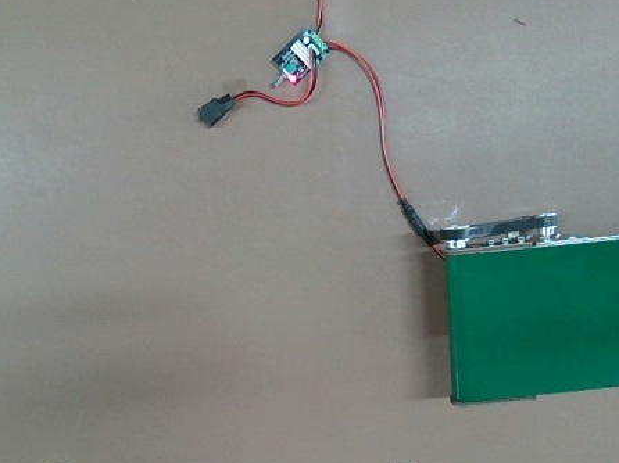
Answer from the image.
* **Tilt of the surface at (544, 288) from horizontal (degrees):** 2
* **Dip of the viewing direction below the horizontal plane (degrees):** 84
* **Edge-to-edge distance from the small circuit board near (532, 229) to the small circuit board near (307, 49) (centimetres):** 20
